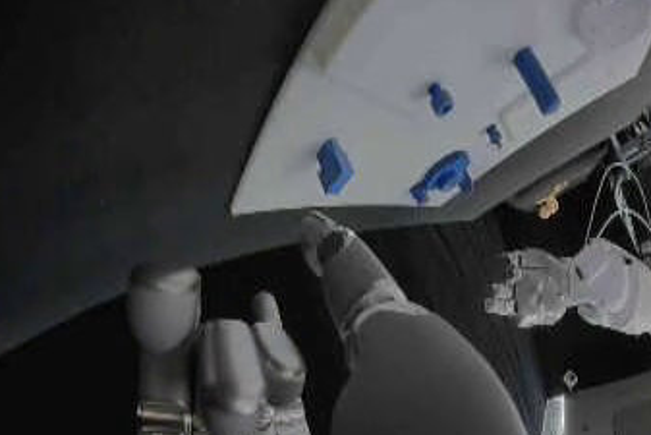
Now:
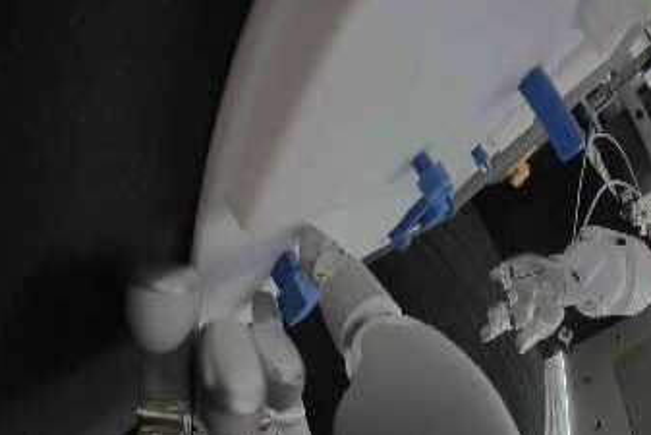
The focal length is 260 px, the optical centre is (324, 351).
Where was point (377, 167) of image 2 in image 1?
[403, 74]
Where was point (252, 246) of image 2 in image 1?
[314, 109]
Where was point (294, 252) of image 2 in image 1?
[338, 139]
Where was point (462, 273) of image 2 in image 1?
[477, 286]
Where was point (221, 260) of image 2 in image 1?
[294, 106]
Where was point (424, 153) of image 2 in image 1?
[436, 83]
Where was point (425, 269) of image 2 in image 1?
[442, 272]
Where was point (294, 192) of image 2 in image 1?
[355, 59]
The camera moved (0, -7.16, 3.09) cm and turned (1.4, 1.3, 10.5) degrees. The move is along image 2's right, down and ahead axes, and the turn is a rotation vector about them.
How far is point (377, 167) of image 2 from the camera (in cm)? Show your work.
Same point in image 1: (403, 74)
Lens distortion: too large to triangulate
Depth by eye: about 7.8 cm
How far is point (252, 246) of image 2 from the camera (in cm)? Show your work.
Same point in image 1: (314, 109)
Lens distortion: too large to triangulate
Depth by eye: about 9.6 cm
